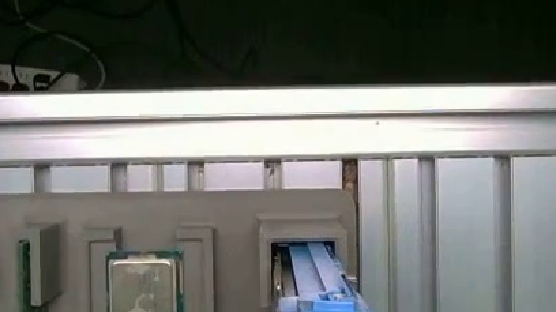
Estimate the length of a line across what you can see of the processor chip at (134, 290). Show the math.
Physical size ≈ 3.5 cm
Edge pixels: (108, 290), (180, 290)
Apparent size = 180 − 108 = 72 px
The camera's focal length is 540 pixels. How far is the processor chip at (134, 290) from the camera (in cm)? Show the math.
Depth = focal length × physical size ÷ apparent size = 540 × 3.5 ÷ 72 = 26.2 cm
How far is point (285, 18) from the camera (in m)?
1.117
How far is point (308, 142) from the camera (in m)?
0.280
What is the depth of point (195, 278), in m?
0.261
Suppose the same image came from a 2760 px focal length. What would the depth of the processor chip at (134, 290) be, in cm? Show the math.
Depth = focal length × physical size ÷ apparent size = 2760 × 3.5 ÷ 72 = 134.2 cm
